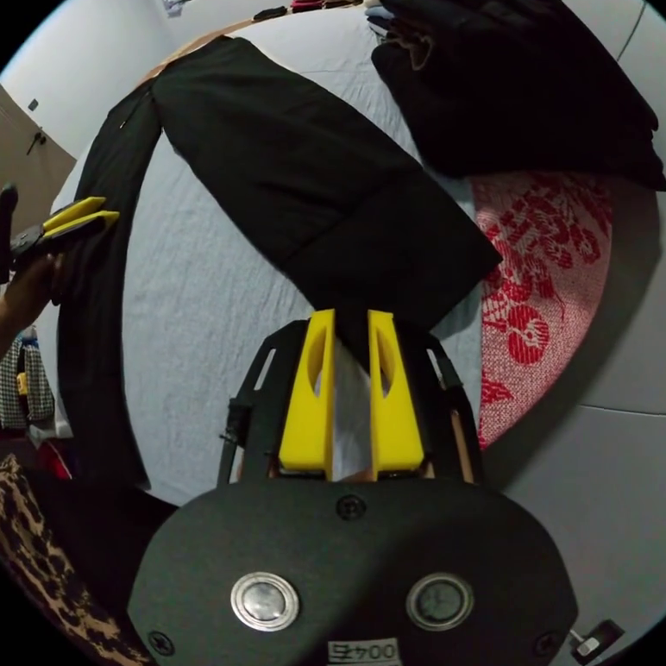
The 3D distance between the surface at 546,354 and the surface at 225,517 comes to 26 cm.
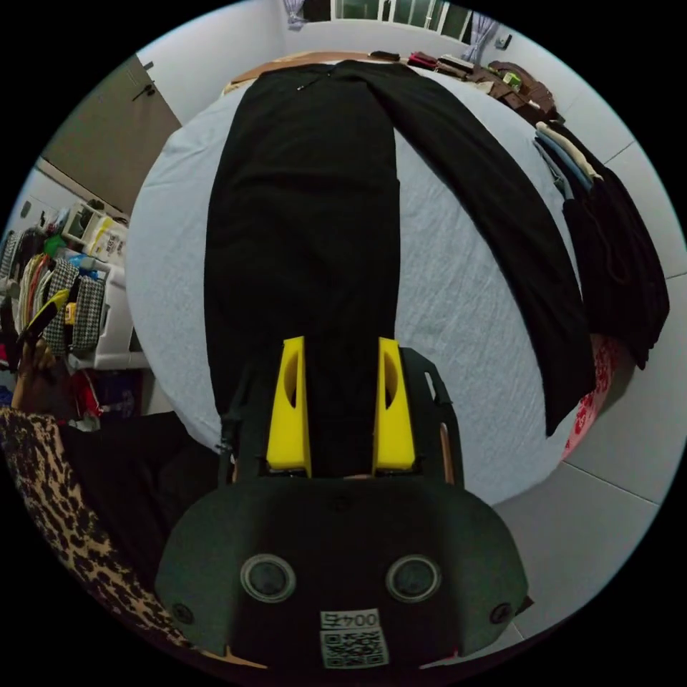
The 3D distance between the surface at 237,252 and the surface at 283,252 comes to 6 cm.
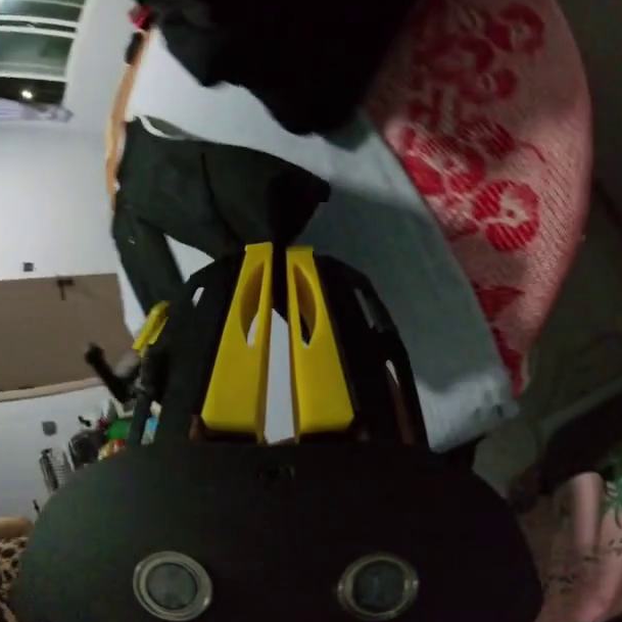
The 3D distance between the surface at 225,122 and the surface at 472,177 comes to 38 cm.
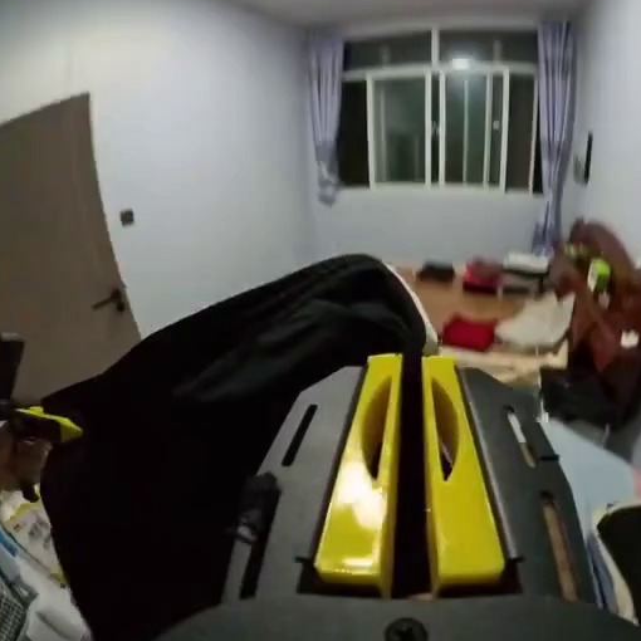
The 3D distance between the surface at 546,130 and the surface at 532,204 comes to 80 cm.
